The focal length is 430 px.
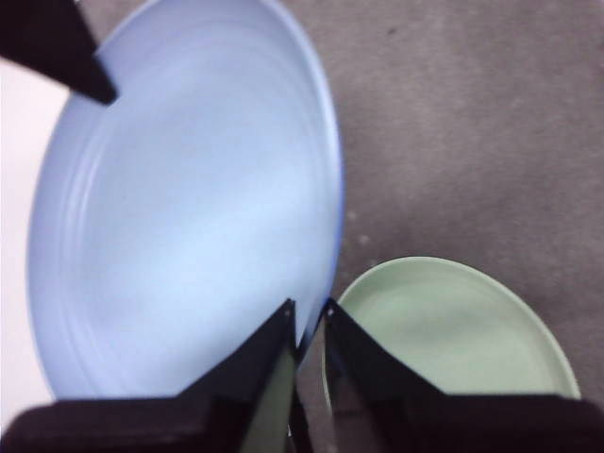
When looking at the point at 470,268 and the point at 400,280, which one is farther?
the point at 400,280

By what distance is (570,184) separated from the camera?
273 mm

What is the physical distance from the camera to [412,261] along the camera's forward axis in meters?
0.320

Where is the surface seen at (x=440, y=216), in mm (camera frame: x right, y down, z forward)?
(101, -8, 332)

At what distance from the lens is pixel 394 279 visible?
0.342m

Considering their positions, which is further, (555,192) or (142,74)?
(555,192)

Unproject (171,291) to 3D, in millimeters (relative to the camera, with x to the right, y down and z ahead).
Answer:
(-57, 27, 179)

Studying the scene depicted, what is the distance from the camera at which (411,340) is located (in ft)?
1.132

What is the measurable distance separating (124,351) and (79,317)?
30 mm

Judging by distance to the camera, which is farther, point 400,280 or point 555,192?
point 400,280

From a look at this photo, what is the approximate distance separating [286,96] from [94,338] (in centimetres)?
13.5

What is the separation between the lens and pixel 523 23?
0.951 feet

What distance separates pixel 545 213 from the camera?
283 mm

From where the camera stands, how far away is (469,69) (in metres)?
0.315

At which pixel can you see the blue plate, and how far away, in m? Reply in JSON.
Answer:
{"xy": [189, 208], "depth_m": 0.180}

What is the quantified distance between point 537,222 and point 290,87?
21.0 centimetres

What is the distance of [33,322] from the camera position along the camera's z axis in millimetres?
198

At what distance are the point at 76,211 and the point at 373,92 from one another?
259 mm
